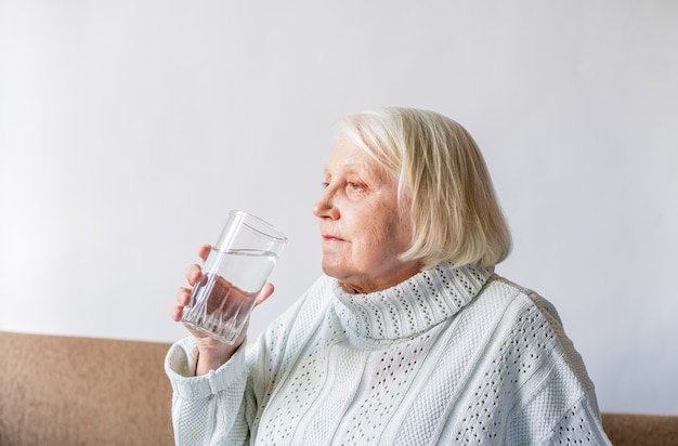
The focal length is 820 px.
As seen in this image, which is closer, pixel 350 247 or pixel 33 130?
pixel 350 247

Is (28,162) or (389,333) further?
(28,162)

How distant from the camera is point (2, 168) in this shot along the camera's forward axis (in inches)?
94.3

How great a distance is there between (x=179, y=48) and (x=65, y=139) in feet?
1.39

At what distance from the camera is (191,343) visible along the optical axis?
144 cm

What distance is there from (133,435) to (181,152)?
2.66ft

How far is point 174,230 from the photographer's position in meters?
2.36

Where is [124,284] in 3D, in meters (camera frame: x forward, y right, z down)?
(2.38, -0.62, 0.18)

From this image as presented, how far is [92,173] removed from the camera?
2375mm

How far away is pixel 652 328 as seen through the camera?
2.10 m

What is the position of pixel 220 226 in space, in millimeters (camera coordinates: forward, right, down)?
(2340, -338, 11)

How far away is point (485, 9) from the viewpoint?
86.0 inches

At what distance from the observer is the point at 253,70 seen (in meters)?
2.31

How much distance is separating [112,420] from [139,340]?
234mm

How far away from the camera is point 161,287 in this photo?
237cm

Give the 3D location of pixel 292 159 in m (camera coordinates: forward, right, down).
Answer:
(2.29, -0.13, -0.18)

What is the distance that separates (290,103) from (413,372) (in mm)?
1158

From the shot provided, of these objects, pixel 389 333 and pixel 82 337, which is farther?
pixel 82 337

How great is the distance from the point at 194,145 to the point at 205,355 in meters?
1.07

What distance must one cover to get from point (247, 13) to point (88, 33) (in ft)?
1.54

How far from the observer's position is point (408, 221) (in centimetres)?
135
